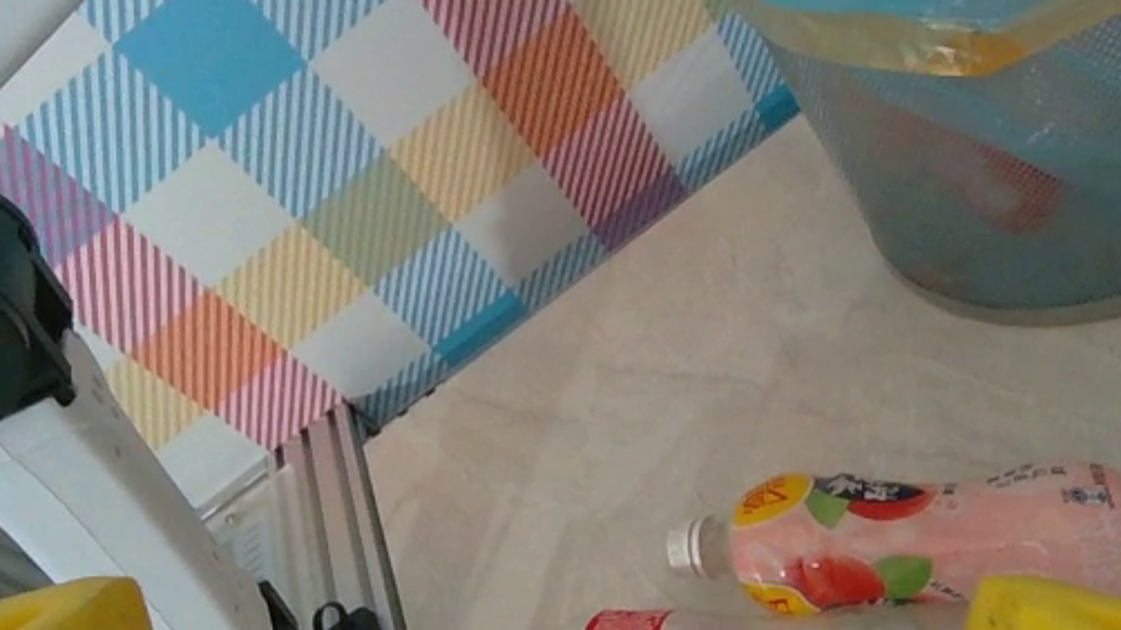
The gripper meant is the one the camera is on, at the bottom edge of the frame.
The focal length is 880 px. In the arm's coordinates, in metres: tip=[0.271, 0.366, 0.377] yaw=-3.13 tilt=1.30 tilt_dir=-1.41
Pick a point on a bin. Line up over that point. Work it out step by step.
Bin: at (1021, 48)
Spot straight below the gripper: below the picture
Offset right in the picture ≈ 0.116 m
Offset up in the picture ≈ 0.240 m
Picture right, in the arm's axes = (cos(yaw), sin(yaw)) = (cos(-3.13), sin(-3.13)) = (-1.000, -0.012)
Picture up, in the arm's axes = (-sin(yaw), cos(yaw)) = (0.012, -1.000)
Move = offset right * picture right + offset up * picture up = 0.116 * (-1.000, -0.012) + 0.240 * (0.012, -1.000) = (-0.113, -0.241) m
New position = tip + move = (0.271, 0.366) + (-0.113, -0.241) = (0.158, 0.125) m
Distance to move = sqrt((-0.113)^2 + (-0.241)^2) = 0.266 m
Lined up before the move (within 0.02 m)? 0.266 >= 0.02, so no
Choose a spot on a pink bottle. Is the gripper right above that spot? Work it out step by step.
Pink bottle: at (921, 535)
Spot straight below the gripper: below the picture
Offset right in the picture ≈ 0.019 m
Offset up in the picture ≈ 0.158 m
Picture right, in the arm's axes = (cos(yaw), sin(yaw)) = (cos(-3.13), sin(-3.13)) = (-1.000, -0.012)
Picture up, in the arm's axes = (-sin(yaw), cos(yaw)) = (0.012, -1.000)
Move = offset right * picture right + offset up * picture up = 0.019 * (-1.000, -0.012) + 0.158 * (0.012, -1.000) = (-0.017, -0.158) m
New position = tip + move = (0.271, 0.366) + (-0.017, -0.158) = (0.254, 0.208) m
Distance to move = sqrt((-0.017)^2 + (-0.158)^2) = 0.159 m
Lined up (within 0.02 m)? 0.159 >= 0.02, so no
